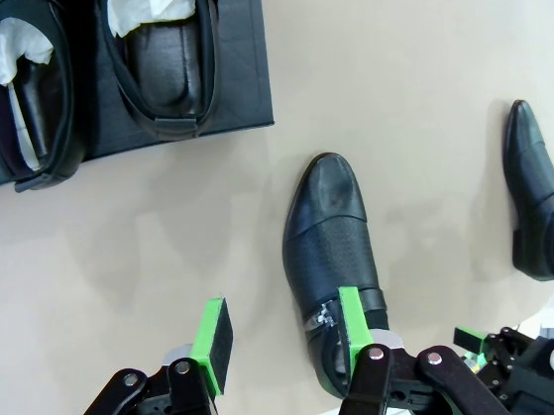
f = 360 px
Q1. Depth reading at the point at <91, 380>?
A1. about 35.9 cm

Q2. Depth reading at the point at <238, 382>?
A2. about 40.3 cm

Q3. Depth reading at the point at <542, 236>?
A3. about 40.6 cm

